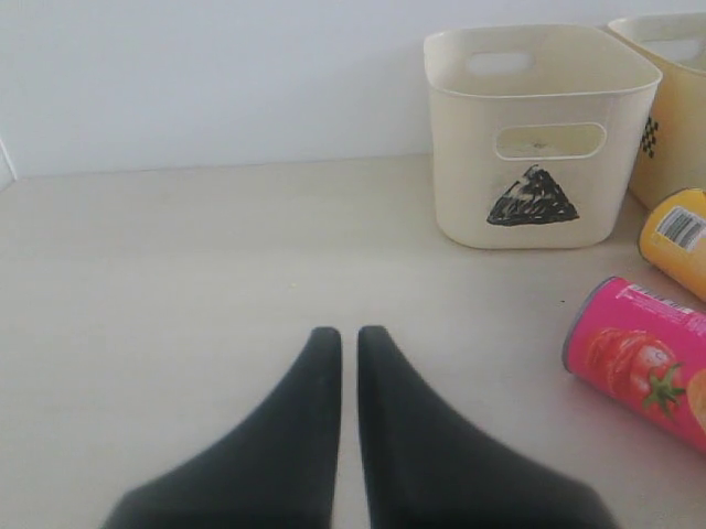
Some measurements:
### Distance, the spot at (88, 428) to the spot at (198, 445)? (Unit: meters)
0.078 m

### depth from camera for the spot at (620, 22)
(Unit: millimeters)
572 mm

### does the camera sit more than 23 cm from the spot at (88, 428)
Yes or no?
yes

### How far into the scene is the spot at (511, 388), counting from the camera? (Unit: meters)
0.355 m

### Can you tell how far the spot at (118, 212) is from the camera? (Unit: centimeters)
61.5 cm

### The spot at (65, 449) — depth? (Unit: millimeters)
340 mm

